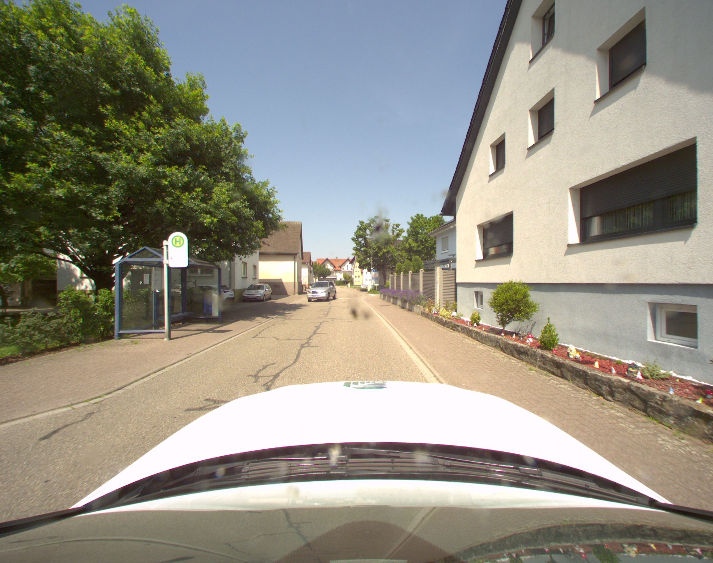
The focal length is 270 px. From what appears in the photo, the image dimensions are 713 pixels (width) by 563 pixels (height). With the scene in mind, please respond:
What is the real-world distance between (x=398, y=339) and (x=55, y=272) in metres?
32.8

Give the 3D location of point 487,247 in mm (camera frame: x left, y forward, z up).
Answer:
(-4345, 9214, 1117)

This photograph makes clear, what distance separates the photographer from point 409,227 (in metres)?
38.9

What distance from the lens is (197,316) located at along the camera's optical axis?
1201 cm

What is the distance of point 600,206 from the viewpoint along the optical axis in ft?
17.2

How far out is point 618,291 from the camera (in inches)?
185

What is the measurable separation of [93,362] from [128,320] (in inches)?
146

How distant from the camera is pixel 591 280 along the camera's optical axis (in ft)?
16.9

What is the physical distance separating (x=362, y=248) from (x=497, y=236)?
32621 mm

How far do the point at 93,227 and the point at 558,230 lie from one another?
525 inches

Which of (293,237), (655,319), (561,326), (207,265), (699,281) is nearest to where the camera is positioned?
(699,281)

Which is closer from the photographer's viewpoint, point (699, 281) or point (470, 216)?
point (699, 281)

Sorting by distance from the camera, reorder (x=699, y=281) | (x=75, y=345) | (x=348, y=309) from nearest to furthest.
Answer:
(x=699, y=281), (x=75, y=345), (x=348, y=309)

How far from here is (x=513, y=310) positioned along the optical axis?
6314mm

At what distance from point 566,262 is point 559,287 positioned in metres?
0.57

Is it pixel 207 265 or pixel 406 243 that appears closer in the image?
pixel 207 265

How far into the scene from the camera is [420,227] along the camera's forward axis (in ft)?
127

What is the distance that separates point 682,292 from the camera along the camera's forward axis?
3.81 meters

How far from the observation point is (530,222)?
6792 millimetres

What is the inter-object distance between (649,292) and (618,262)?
68 cm

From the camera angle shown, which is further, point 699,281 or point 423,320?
point 423,320

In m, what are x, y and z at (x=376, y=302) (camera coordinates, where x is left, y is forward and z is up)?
(-1.13, 20.25, -1.70)

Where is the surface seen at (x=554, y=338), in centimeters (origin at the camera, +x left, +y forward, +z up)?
(-439, 604, -132)
